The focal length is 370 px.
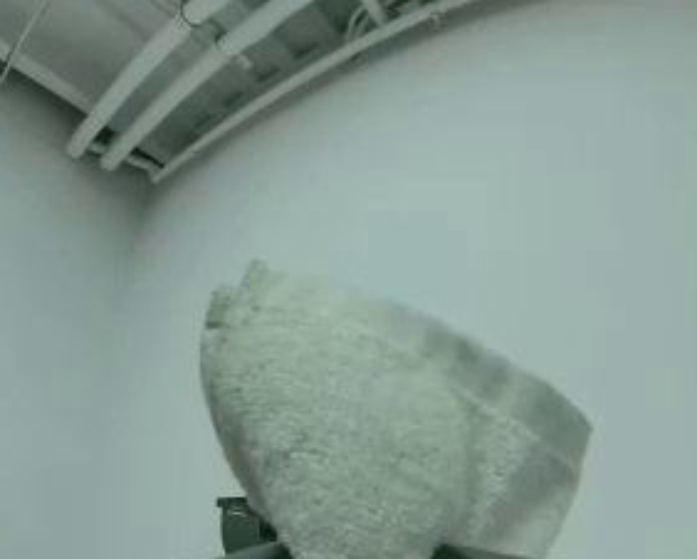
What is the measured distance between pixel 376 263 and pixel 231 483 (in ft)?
2.326

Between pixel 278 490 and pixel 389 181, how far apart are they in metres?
0.997

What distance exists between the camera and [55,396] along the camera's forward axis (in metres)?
1.333

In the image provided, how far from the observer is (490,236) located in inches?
30.88

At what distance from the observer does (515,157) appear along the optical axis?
0.839 meters

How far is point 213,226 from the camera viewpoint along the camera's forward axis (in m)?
1.465

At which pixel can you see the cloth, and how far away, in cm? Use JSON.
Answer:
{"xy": [376, 441], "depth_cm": 9.7}

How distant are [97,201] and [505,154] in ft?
6.290

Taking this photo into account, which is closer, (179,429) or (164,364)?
(179,429)

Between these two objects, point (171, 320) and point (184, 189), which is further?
point (184, 189)

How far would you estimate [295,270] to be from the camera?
3.545 feet

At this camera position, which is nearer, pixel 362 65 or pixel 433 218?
pixel 433 218

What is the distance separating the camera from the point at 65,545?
1.096 meters

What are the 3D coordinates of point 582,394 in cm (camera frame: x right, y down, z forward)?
(40.5, 18.6, 55.1)

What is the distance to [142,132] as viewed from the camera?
5.345 ft

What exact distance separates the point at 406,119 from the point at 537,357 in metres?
0.801

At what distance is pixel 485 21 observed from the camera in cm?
113.0

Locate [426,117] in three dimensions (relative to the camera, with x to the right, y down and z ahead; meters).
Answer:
(0.219, -0.476, 1.062)
